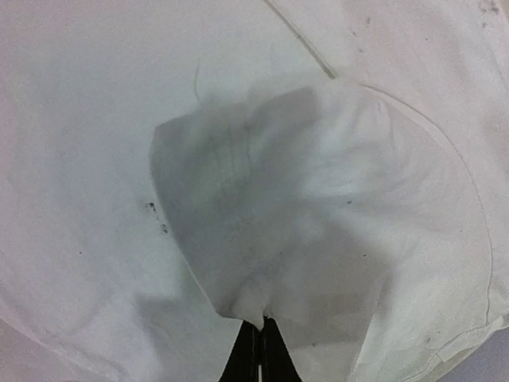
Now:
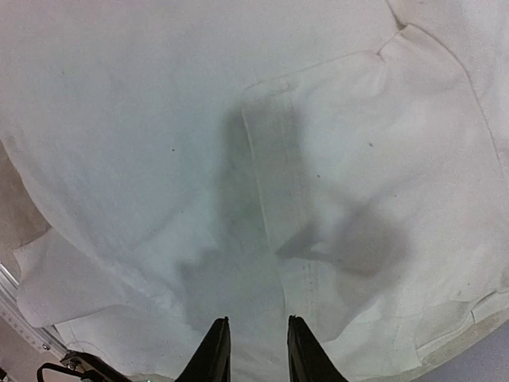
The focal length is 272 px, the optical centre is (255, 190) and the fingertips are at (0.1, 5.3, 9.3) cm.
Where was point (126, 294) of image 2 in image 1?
[76, 372]
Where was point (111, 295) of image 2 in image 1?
[63, 373]
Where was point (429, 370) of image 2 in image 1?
out of view
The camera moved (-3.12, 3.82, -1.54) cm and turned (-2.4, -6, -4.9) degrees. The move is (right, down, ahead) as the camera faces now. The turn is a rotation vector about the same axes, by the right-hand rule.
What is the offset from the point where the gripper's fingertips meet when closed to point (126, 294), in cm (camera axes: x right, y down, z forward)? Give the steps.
Same point in image 1: (76, 372)
Lens distortion: too large to triangulate
Estimated depth ≈ 16.4 cm
Right of the camera ≈ -8.9 cm
Down from the camera ≈ 7.2 cm
From the fingertips = (right, down, depth) - fingertips = (-8.9, 7.2, 16.4) - (0.1, 5.3, 9.3) = (-9.0, 1.9, 7.1) cm
Would the fingertips close on that exact spot? no
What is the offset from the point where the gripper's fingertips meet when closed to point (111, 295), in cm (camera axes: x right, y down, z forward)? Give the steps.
Same point in image 1: (63, 373)
Lens distortion: too large to triangulate
Estimated depth ≈ 16.1 cm
Right of the camera ≈ -10.0 cm
Down from the camera ≈ 7.3 cm
From the fingertips = (right, down, depth) - fingertips = (-10.0, 7.3, 16.1) - (0.1, 5.3, 9.3) = (-10.1, 2.0, 6.8) cm
Would the fingertips close on that exact spot? no
